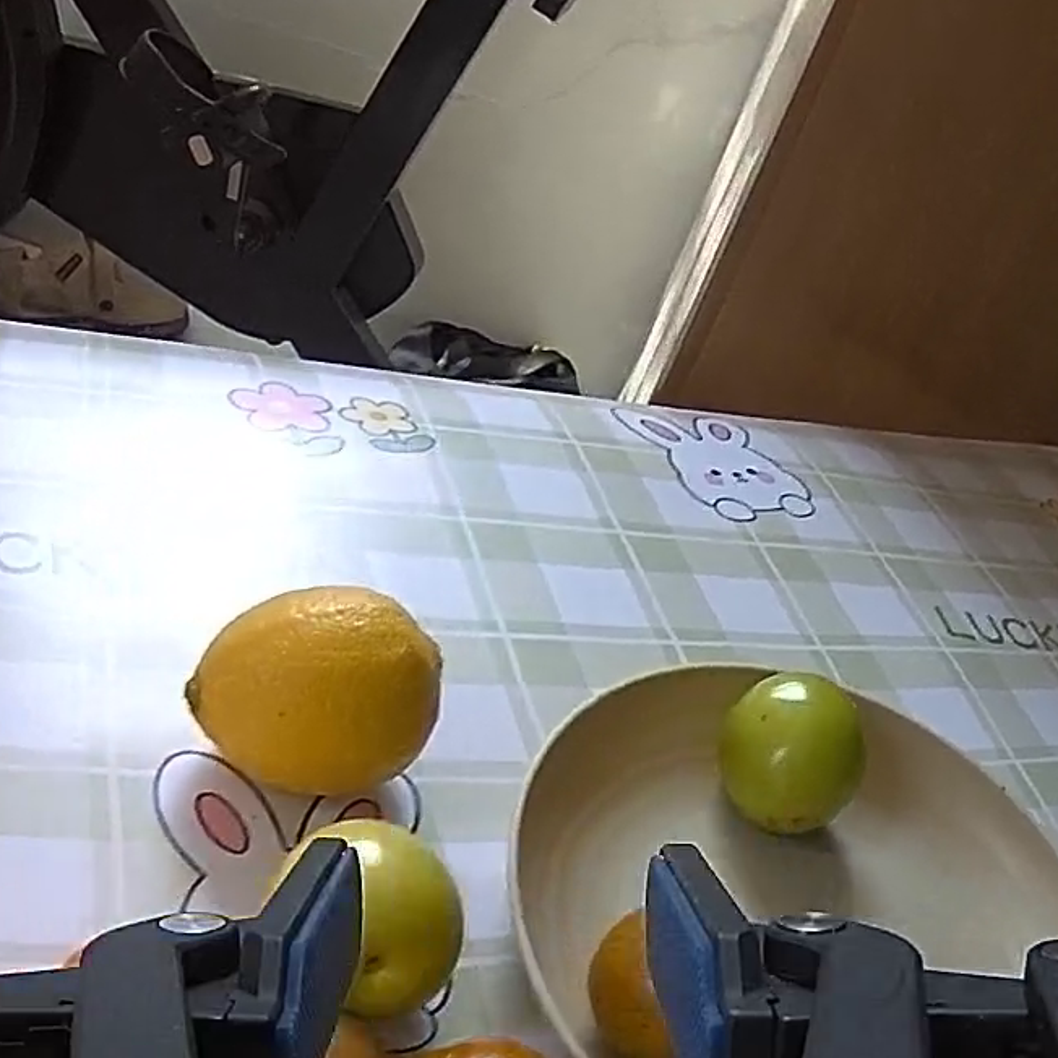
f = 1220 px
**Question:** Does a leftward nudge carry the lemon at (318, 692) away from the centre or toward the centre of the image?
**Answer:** Away from the centre.

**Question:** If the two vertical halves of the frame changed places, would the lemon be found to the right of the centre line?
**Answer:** Yes.

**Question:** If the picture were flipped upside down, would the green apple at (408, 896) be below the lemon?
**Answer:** No.

